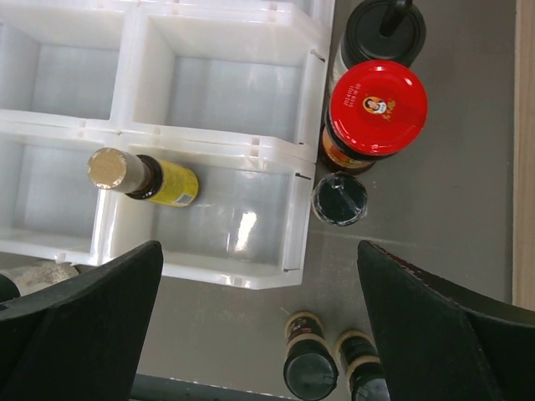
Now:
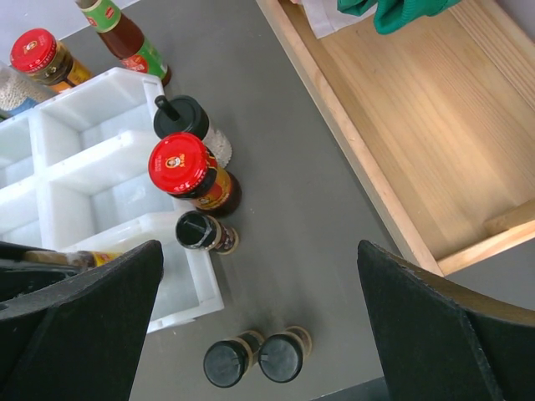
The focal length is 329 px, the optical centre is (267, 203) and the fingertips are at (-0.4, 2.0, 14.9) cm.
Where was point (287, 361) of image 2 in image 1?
out of view
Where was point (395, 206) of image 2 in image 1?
out of view
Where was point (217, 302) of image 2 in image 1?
[299, 275]
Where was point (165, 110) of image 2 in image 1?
[391, 14]
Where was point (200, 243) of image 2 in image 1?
[344, 222]
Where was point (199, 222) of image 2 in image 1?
[356, 198]
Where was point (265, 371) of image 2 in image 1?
out of view
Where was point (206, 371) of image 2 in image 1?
[286, 375]
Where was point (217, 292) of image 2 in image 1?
[302, 264]
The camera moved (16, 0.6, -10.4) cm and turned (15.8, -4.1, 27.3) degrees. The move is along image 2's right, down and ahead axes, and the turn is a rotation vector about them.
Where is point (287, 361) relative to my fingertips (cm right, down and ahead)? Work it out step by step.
Match in image 1: out of view, so can't triangulate
Depth: about 29.0 cm
Right of the camera: about 1.7 cm
Down from the camera: about 14.1 cm
Offset = (right, down, depth) - fingertips = (1.7, 14.1, 29.0) - (-0.4, 2.0, 14.9) = (2.1, 12.1, 14.1) cm
Between the fingers? no
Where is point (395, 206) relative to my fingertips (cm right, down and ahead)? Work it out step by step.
Match in image 1: out of view, so can't triangulate
Depth: about 35.6 cm
Right of the camera: about 14.0 cm
Down from the camera: about 0.4 cm
Offset = (right, down, depth) - fingertips = (14.0, 0.4, 35.6) - (-0.4, 2.0, 14.9) = (14.4, -1.6, 20.7) cm
Between the fingers? no
